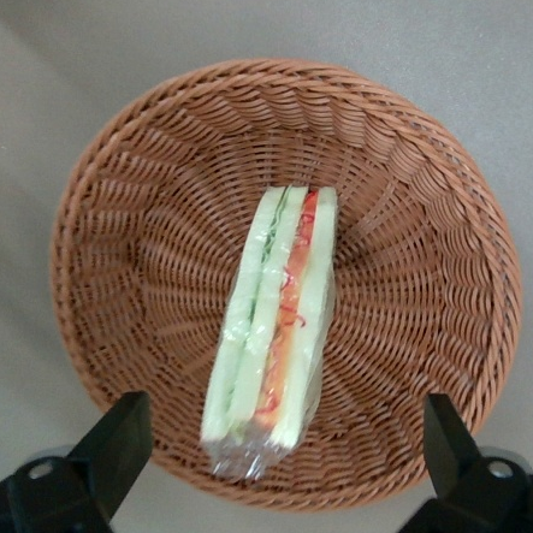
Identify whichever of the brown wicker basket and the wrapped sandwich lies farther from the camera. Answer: It's the brown wicker basket.
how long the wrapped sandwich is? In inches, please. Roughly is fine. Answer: around 6 inches
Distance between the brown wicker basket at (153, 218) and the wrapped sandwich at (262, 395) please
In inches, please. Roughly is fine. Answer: Approximately 6 inches.
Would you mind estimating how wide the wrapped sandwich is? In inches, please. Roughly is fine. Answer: Roughly 2 inches.
